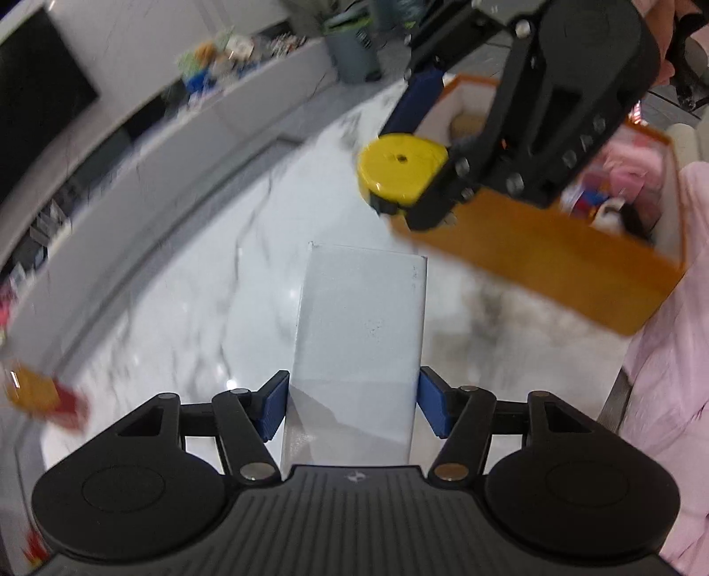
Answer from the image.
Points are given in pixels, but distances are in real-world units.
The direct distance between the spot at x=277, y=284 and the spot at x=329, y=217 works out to 12.5 cm.
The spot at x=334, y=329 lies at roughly 13.4 cm from the camera.
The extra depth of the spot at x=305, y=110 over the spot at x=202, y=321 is 120.6 cm.
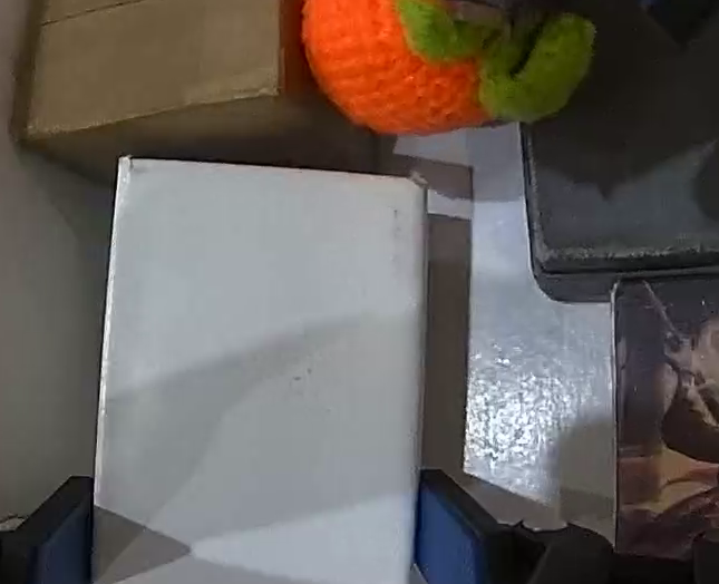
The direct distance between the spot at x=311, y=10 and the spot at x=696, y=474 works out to 11.0 cm.
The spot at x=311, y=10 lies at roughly 15.0 cm from the camera.
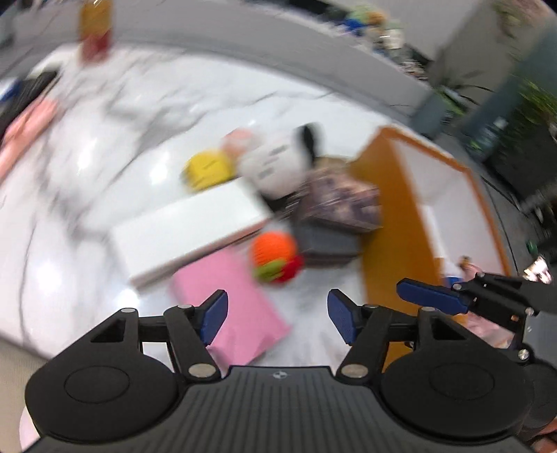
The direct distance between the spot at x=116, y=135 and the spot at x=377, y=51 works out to 176.0 cm.
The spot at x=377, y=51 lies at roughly 133.8 cm from the camera.
